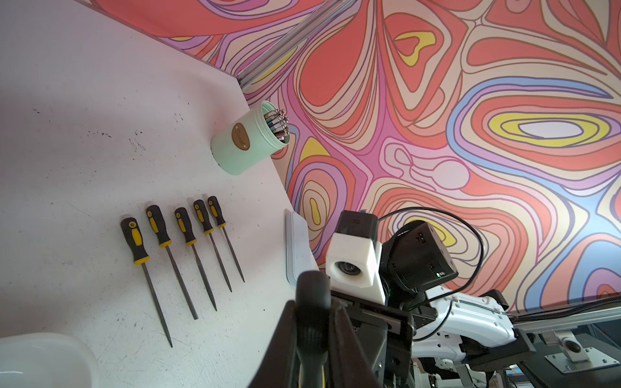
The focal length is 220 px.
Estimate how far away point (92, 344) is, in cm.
23.4
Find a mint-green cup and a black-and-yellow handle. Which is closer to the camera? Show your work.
Mint-green cup: pixel (244, 144), depth ~ 47.6 cm
Black-and-yellow handle: pixel (130, 228), depth ~ 29.6 cm
Depths: 29.6 < 47.6
Closer: black-and-yellow handle
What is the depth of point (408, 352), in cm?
18.6
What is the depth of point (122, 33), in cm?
41.5
